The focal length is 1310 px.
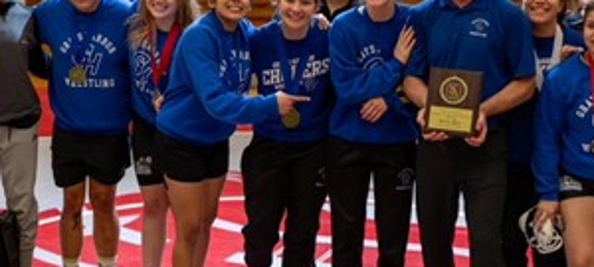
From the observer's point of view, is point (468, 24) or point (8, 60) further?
point (8, 60)

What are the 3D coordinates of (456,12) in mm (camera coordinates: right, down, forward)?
(688, -522, 5631)

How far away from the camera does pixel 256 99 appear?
5792 millimetres

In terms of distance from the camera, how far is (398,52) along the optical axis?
18.8 ft

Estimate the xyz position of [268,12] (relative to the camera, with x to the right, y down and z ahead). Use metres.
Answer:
(-0.50, -2.10, 22.94)

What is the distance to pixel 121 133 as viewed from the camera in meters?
6.71

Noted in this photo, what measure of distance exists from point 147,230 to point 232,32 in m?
1.26

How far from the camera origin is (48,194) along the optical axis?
992cm

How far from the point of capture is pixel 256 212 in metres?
6.32

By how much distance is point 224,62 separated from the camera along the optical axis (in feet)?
19.7

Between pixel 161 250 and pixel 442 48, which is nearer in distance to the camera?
pixel 442 48

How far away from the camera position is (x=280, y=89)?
6207 mm

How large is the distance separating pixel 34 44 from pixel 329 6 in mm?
1495

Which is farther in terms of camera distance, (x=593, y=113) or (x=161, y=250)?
(x=161, y=250)

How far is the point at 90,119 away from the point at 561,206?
242 centimetres

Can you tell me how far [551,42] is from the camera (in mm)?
5965

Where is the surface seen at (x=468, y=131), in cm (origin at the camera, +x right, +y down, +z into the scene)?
(70, -1, 533)

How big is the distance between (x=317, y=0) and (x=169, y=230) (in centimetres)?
318

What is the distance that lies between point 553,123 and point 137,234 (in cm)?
379

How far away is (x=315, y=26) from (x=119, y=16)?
1084 mm

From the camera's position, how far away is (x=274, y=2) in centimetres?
615
